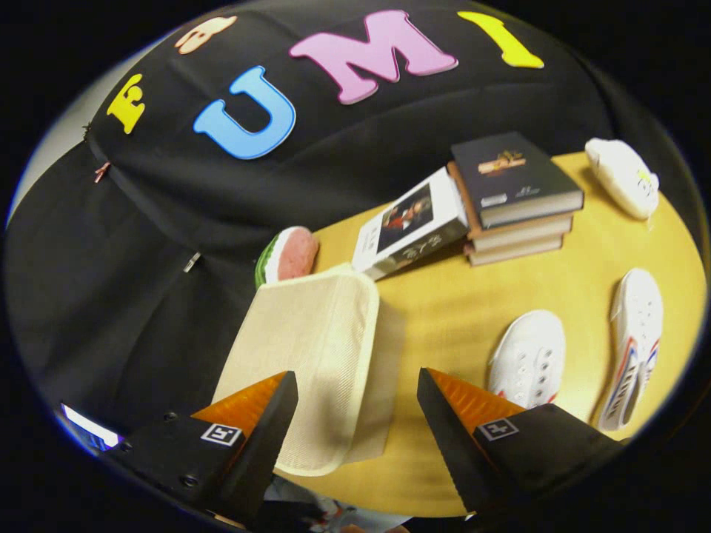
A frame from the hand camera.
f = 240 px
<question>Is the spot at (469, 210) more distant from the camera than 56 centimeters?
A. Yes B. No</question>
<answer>B</answer>
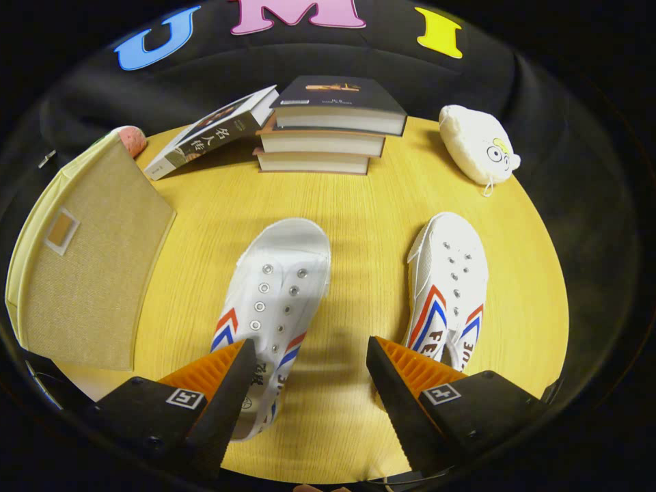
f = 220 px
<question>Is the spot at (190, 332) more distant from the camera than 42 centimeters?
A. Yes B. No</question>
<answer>B</answer>
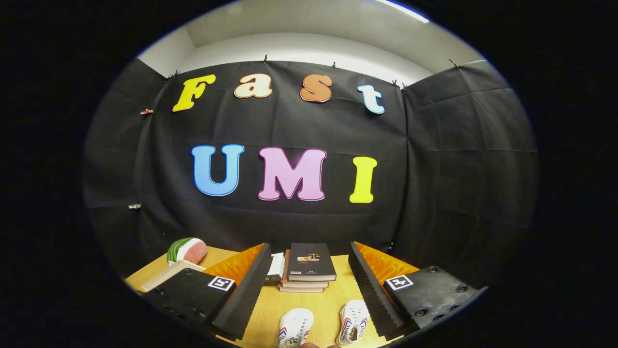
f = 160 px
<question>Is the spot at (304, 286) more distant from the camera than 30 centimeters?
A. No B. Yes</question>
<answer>B</answer>
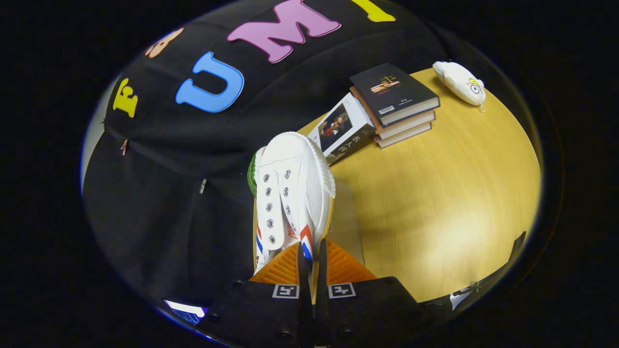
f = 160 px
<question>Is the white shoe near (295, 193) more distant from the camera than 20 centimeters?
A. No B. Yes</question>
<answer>A</answer>
